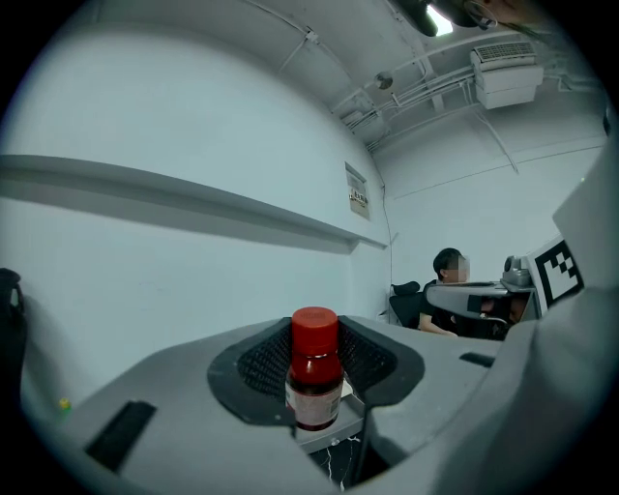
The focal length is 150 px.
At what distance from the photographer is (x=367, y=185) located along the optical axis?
165.7 cm

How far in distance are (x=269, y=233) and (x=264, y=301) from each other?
395 millimetres

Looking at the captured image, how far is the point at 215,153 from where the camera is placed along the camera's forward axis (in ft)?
1.718

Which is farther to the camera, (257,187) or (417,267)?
(417,267)

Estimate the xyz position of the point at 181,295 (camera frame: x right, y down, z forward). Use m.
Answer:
(-0.560, 0.212, 0.498)

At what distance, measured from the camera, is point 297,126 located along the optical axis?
94.2 cm

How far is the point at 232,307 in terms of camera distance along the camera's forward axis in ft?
2.120

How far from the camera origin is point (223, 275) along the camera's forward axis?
647 mm

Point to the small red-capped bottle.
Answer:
[314,372]

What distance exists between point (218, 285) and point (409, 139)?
2.854 metres

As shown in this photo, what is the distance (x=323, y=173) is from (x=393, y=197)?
1.348 m

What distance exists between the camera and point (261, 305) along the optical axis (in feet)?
2.469

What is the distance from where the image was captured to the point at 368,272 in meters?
1.438

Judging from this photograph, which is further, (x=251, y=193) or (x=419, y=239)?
(x=419, y=239)

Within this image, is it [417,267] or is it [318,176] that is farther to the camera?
[417,267]

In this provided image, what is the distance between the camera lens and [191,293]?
0.529m

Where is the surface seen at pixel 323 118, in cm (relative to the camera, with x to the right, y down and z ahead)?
(14.1, -136.7, 125.9)

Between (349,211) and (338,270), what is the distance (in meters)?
0.525
